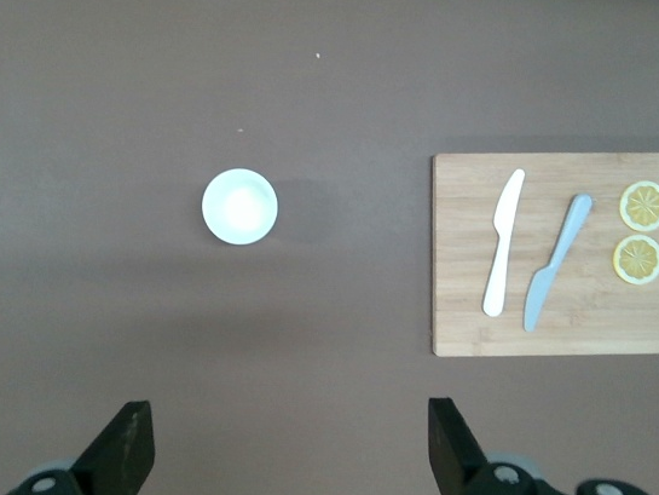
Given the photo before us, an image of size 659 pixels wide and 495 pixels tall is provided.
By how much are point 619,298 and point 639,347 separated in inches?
2.57

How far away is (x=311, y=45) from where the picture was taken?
1.785 ft

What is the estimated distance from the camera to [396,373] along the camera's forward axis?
0.567 m

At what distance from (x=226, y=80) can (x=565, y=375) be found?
53.9 cm

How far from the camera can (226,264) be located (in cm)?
55.7

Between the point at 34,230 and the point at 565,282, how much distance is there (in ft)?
2.076

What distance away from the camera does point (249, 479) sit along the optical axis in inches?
22.44

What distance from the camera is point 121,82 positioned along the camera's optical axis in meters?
0.542

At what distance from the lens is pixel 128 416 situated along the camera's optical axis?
135mm

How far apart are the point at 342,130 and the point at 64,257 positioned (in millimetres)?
365

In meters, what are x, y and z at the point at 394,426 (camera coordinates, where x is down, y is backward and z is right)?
(0.216, -0.570, 0.079)

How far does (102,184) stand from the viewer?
54.8cm

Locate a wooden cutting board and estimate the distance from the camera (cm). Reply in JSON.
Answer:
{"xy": [566, 308], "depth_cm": 55.5}

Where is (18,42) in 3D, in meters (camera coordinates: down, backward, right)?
(-0.242, -0.537, -0.368)

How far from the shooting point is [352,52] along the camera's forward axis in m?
0.546
